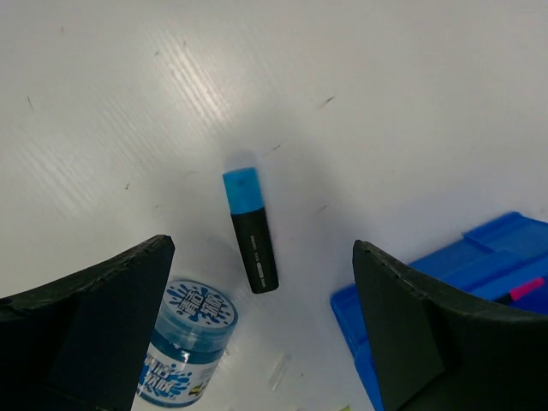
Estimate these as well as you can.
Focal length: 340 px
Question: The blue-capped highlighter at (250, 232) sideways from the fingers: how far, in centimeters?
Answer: Left 1.3 centimeters.

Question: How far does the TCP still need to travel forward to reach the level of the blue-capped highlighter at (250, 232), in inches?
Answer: 2.9 inches.

